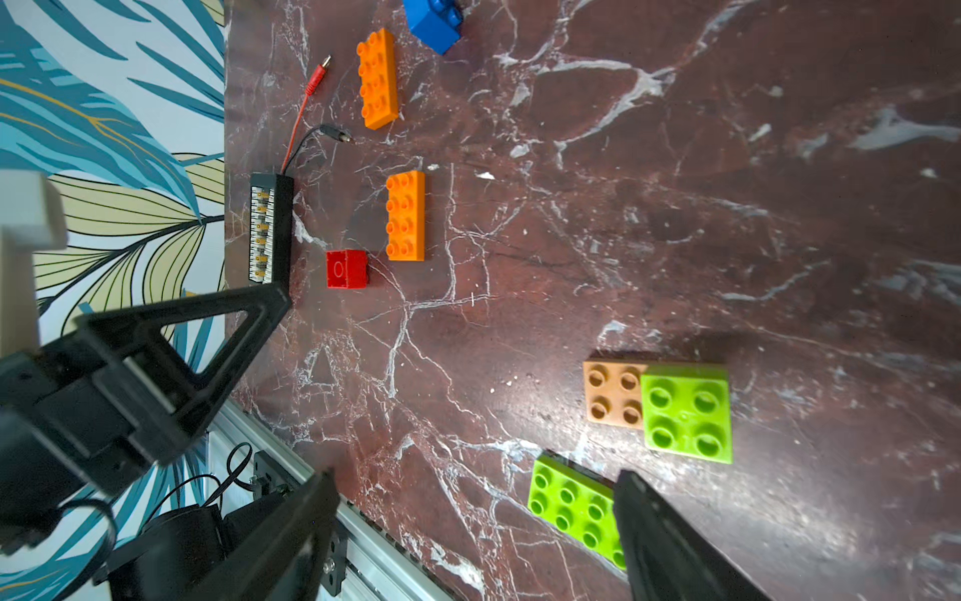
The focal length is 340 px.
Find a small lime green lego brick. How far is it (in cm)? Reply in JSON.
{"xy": [568, 499], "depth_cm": 19.5}
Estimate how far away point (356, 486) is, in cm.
33.7
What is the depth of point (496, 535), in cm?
24.0
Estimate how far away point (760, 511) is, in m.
0.153
